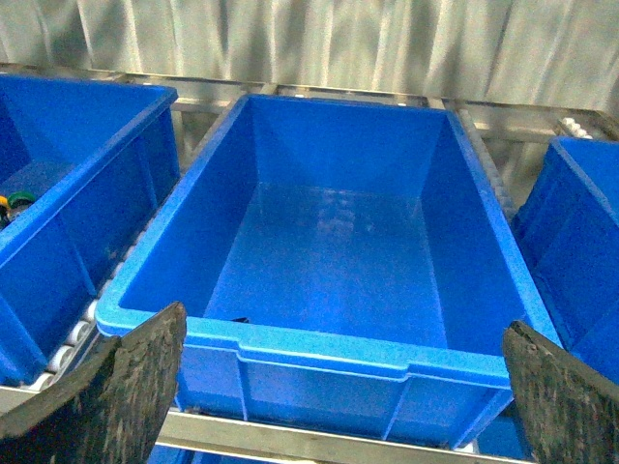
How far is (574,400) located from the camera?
7.8 cm

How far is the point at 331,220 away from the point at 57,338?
0.44m

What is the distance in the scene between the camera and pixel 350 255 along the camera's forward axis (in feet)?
2.02

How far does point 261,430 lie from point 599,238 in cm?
41.9

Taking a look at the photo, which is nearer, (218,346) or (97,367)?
(97,367)

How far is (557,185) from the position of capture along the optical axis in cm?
52.3

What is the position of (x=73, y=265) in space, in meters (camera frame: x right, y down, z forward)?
(-0.281, 0.033, 0.457)

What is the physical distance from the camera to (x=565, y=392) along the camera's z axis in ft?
0.26

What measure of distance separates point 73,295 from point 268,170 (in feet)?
1.34

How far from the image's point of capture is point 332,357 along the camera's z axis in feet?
0.88

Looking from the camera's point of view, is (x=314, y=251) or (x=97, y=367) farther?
(x=314, y=251)

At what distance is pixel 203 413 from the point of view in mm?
384

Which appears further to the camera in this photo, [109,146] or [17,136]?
[17,136]

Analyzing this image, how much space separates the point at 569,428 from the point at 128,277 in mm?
331

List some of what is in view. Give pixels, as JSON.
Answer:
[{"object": "empty blue crate", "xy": [319, 338]}]

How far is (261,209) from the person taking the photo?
726mm

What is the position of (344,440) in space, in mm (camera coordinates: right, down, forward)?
(32, 183, 346)

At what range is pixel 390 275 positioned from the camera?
0.58m
